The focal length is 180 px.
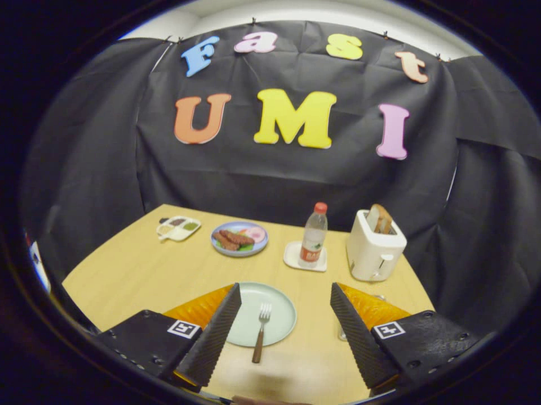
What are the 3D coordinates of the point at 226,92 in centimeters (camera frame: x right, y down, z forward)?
(-23.0, -60.5, 69.8)

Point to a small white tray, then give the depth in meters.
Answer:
(178,228), 0.651 meters

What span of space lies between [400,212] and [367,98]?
25.45 inches

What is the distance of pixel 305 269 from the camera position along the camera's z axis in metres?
0.50

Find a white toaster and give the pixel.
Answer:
[375, 248]

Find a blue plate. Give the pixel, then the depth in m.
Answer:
[239,238], 0.593 m

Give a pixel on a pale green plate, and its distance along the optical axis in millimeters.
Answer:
[279, 314], 334 millimeters

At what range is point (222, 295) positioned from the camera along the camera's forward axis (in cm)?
11.6

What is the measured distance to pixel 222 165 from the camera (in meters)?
0.83

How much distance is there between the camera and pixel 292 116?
697 mm

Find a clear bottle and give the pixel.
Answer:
(314, 235)

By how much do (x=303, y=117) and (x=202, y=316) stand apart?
2.639 feet

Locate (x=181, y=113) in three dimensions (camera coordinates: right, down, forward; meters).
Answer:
(-0.487, -0.536, 0.763)

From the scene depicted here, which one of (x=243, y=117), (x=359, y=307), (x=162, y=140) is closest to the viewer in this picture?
(x=359, y=307)

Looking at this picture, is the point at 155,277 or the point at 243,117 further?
the point at 243,117

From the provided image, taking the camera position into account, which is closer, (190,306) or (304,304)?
(190,306)

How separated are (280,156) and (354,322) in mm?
761

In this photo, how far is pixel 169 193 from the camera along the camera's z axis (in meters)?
0.95

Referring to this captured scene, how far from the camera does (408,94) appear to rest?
51.0 centimetres

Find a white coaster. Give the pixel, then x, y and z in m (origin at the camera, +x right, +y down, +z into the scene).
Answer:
[294, 257], at (0.073, 0.201, 0.546)

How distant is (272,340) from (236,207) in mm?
712

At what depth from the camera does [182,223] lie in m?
0.69

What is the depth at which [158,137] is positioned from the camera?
2.707ft
